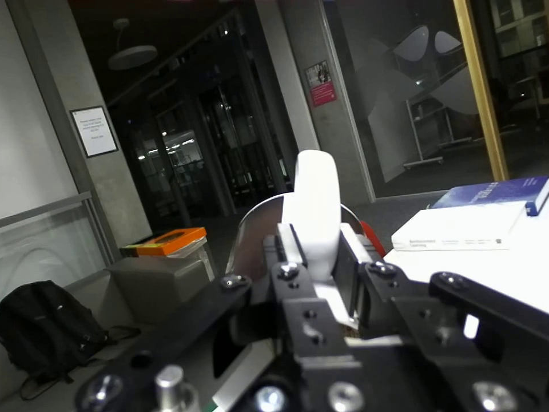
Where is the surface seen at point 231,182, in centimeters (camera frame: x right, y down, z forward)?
(-63.8, -34.3, 574.8)

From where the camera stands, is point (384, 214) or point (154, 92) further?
point (154, 92)

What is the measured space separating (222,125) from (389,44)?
2374 millimetres

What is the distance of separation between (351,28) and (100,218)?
3.653m

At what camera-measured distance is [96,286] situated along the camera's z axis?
6.271 feet

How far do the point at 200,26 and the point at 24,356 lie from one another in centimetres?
461.6

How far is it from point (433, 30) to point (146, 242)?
367.7cm

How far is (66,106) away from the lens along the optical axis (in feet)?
7.587

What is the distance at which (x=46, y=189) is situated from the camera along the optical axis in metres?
2.383

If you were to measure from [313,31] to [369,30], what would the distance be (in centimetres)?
66.3

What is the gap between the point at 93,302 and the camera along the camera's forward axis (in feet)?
6.170

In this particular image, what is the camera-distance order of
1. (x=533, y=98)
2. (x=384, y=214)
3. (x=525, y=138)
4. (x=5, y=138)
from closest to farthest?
(x=5, y=138) → (x=384, y=214) → (x=533, y=98) → (x=525, y=138)

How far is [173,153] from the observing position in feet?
19.216

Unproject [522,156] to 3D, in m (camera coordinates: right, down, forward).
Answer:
(2.468, -0.496, 4.166)

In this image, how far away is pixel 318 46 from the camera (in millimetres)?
4379

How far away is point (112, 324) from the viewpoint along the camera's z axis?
6.227 feet

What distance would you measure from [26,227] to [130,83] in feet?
13.756

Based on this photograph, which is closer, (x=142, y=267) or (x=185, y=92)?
(x=142, y=267)

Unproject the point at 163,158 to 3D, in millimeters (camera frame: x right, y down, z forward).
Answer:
(-1729, -742, 5937)

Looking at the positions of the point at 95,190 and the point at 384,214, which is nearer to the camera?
the point at 95,190

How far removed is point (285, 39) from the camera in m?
4.514

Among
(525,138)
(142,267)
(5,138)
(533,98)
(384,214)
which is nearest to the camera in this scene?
(142,267)

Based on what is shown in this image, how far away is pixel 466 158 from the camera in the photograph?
15.907ft
